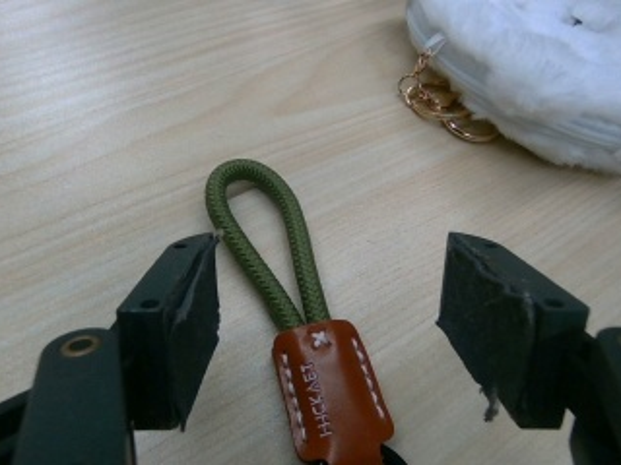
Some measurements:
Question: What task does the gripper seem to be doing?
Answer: Reaching to pick up the strap

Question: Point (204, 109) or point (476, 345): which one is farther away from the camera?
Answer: point (204, 109)

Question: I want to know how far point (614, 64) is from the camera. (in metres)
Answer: 0.164

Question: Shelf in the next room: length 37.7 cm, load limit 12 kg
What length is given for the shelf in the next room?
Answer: 37.7 cm

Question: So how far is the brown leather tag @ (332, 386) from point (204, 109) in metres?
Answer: 0.119

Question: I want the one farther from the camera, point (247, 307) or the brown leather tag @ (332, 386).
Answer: point (247, 307)

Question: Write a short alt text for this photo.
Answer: A robot gripper's two dark fingers are open over a cord strap with a leather tag on a wooden-looking table, with a fluffy white item nearby.

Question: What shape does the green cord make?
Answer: It makes a narrow, teardrop-like loop.

